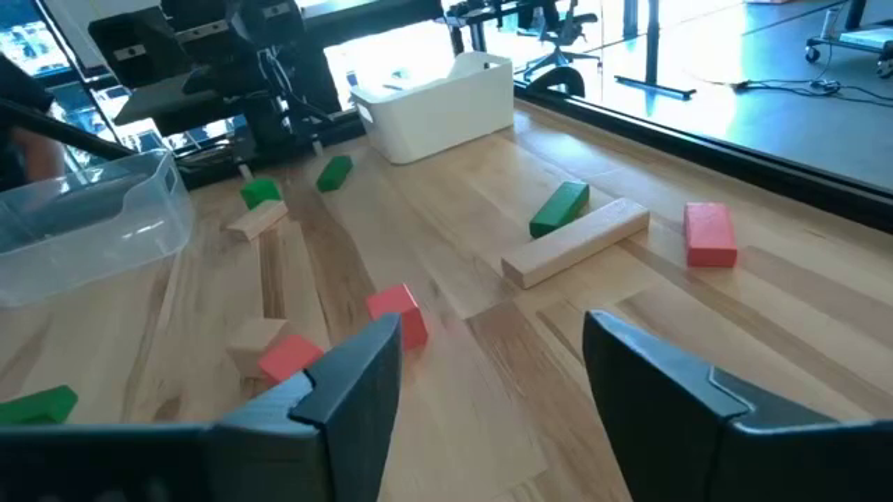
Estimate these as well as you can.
Distance between end-effector fingertips and the red cube at [395, 300]? A rough figure will do. Close to 192 millimetres.
